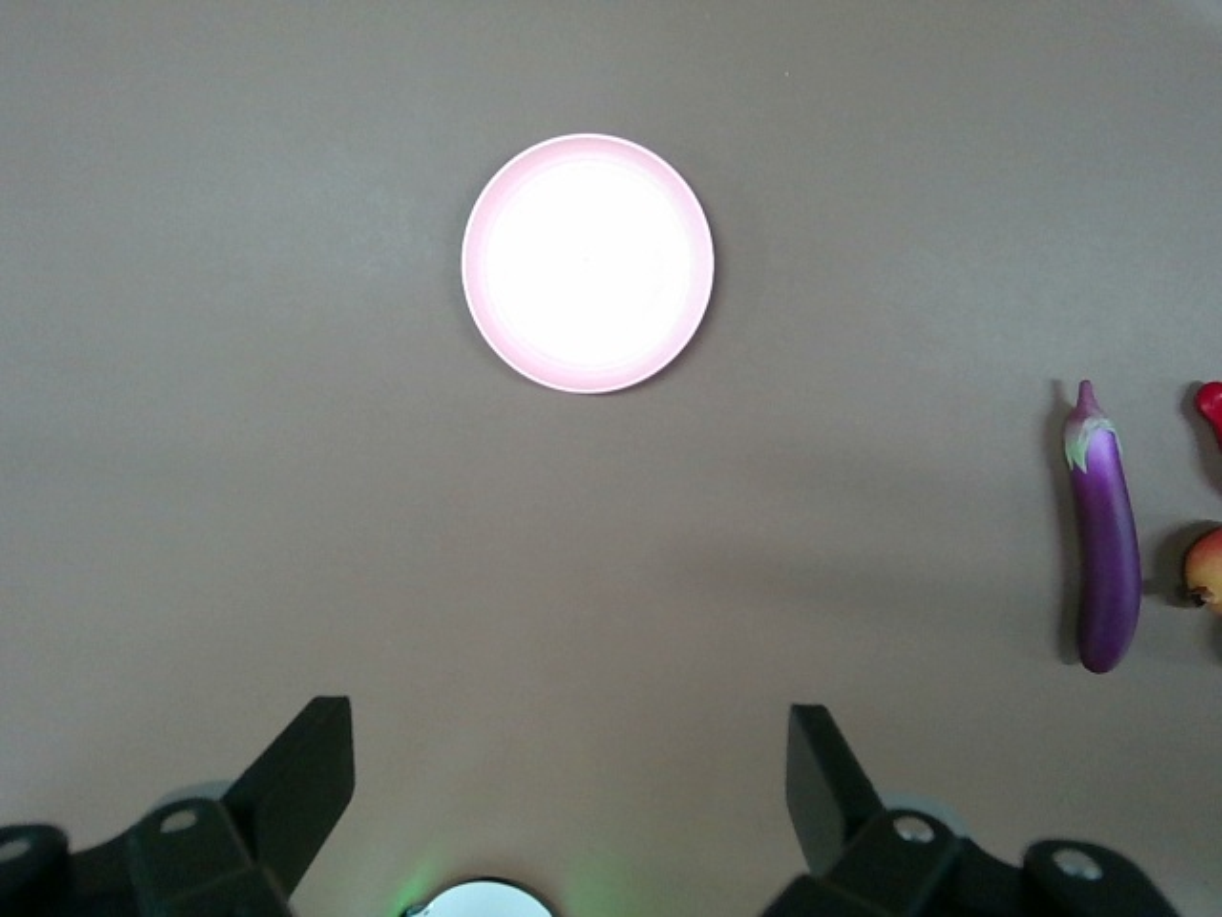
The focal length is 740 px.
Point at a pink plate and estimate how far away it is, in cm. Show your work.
Position in the image: (587, 247)
Endpoints: (588, 134), (588, 392)
Span in the image = 392 - 134 = 258 px
Real span ≈ 19.8 cm
Depth = focal length · real span / span in the image = 740 · 19.8 / 258 = 56.8 cm
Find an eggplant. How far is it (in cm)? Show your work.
Position in the image: (1110, 610)
Endpoints: (1095, 397), (1113, 668)
Span in the image = √((1113 - 1095)² + (668 - 397)²) = 272 px
Real span ≈ 22.9 cm
Depth = focal length · real span / span in the image = 740 · 22.9 / 272 = 62.3 cm
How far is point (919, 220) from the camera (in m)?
0.59
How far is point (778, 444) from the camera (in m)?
0.62
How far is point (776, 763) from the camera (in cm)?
67.5
